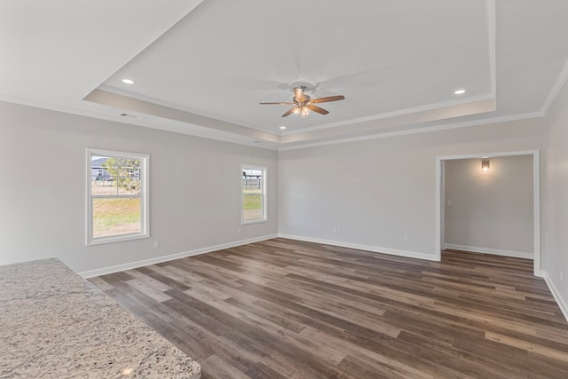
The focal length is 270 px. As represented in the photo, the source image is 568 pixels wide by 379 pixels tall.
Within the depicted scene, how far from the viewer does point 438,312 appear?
314 centimetres

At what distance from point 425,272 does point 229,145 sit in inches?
198

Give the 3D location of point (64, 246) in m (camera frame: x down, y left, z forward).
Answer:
(0.89, 3.45, 4.16)

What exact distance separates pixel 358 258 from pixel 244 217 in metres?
3.14

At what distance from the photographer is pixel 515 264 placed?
5.08m

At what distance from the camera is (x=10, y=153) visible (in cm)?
372

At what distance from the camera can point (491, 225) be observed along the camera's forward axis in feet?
19.7

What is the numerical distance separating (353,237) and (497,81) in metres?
4.21

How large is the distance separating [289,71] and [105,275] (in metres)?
4.44

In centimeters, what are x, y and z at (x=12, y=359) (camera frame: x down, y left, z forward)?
(49, 79, 77)

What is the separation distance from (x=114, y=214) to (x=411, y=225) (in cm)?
585

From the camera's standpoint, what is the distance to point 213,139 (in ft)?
20.6

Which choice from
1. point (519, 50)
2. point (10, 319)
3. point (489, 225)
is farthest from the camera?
point (489, 225)

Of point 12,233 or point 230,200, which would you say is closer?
point 12,233

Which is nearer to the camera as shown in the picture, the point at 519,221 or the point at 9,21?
the point at 9,21

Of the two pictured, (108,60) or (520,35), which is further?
(108,60)

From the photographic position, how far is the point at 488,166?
6.01m

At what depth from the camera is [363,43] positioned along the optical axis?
2.73 metres

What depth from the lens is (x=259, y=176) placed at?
7656 mm

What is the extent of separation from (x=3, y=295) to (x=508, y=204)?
772cm

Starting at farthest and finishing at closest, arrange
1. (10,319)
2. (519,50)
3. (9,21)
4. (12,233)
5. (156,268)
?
(156,268) → (12,233) → (519,50) → (9,21) → (10,319)

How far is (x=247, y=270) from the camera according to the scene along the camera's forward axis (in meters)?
4.80

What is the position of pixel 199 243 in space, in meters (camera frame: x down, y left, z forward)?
(1.23, 1.92, 6.01)
